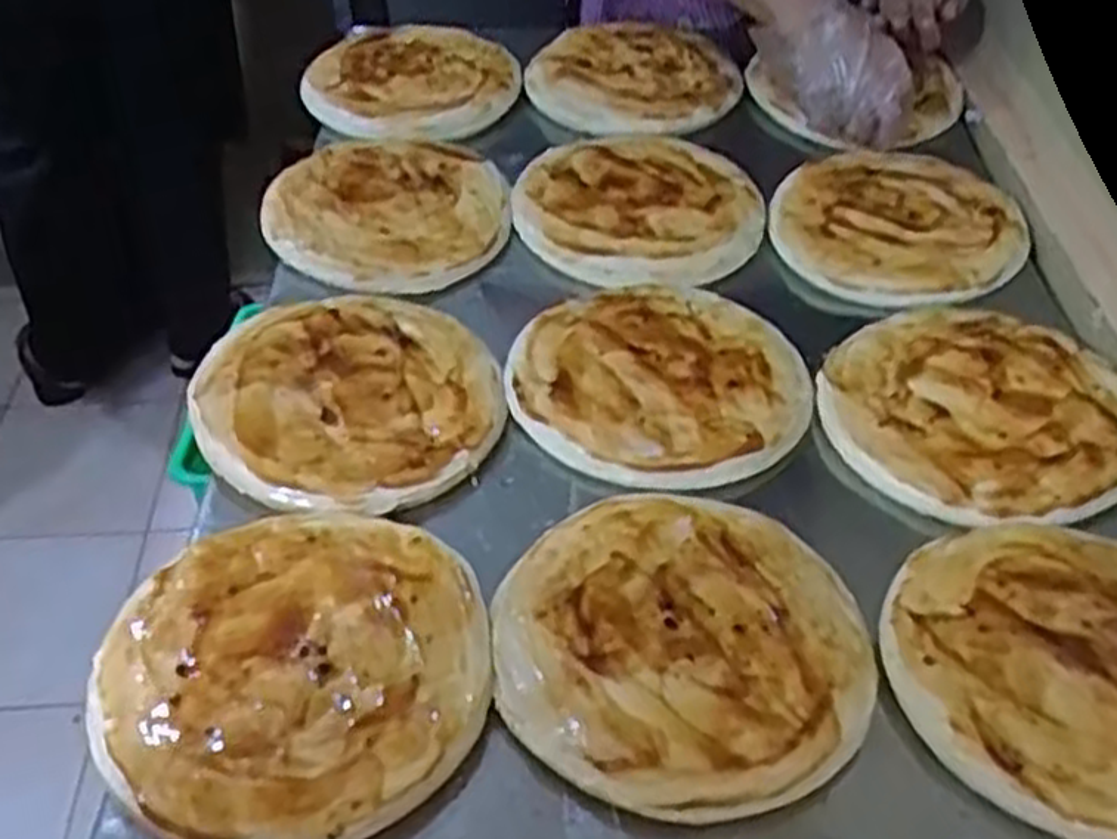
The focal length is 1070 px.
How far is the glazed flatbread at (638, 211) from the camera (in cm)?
88.0
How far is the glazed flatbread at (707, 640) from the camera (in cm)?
57.4
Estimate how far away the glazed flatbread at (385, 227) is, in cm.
86.4
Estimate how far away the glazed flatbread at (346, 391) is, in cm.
71.6
